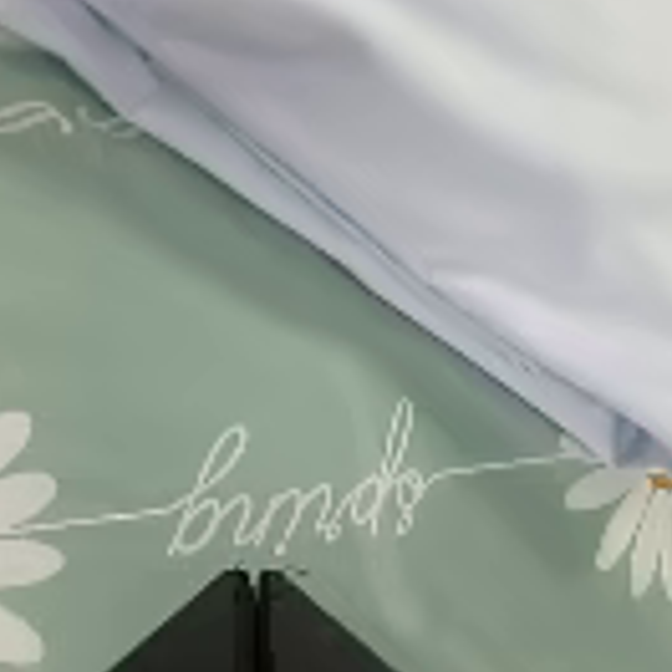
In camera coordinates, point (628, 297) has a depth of 47.0cm.
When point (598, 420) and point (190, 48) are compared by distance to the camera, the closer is point (190, 48).
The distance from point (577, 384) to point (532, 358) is 2.3cm.
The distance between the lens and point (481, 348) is 42.9cm.
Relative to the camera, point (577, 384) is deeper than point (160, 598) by 10.1cm.
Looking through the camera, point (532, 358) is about 44.3cm away.
